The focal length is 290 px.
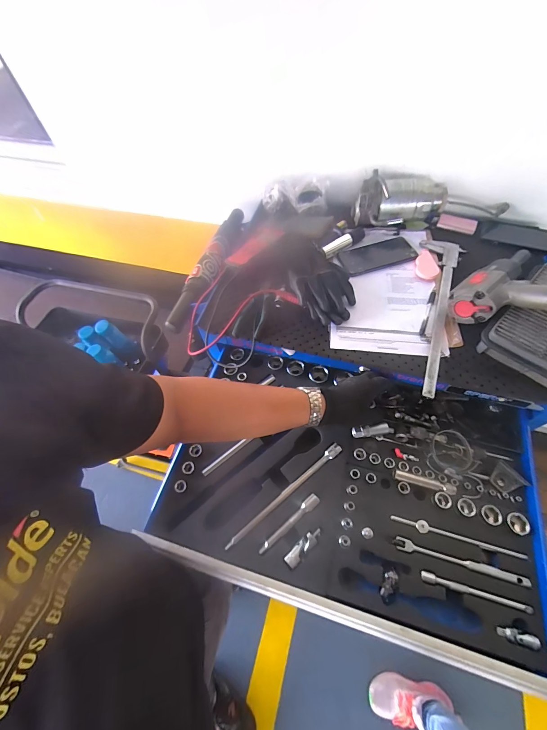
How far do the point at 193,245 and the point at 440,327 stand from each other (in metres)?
0.881

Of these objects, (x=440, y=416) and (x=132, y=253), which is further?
(x=132, y=253)

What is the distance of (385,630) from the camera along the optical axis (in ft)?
1.240

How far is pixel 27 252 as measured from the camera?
1467 millimetres

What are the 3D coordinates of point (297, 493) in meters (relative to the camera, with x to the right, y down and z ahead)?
(0.040, 0.218, 0.498)

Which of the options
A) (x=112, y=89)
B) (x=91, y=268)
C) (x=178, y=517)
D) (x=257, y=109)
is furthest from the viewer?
(x=91, y=268)

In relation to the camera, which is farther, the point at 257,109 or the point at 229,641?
the point at 229,641

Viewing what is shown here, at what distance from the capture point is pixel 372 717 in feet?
3.027

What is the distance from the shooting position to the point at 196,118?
58.5cm

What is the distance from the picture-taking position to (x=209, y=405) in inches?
16.83

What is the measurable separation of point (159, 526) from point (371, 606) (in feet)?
1.109

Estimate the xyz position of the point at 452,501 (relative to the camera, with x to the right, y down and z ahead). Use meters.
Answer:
(0.288, 0.220, 0.474)

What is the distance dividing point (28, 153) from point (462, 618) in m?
1.802

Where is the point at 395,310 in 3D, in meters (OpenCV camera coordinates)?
(0.242, -0.107, 0.583)

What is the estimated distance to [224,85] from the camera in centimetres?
44.3

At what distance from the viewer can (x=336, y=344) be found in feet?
1.805

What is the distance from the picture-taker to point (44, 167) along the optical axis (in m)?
1.122

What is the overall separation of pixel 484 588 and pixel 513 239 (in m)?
0.718

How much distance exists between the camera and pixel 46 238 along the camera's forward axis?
130.7 cm

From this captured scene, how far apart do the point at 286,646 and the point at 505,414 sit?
3.698 ft

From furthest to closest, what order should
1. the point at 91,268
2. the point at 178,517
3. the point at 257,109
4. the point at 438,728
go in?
1. the point at 91,268
2. the point at 438,728
3. the point at 257,109
4. the point at 178,517

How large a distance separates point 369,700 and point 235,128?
165.5 centimetres

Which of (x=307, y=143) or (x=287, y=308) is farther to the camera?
(x=307, y=143)
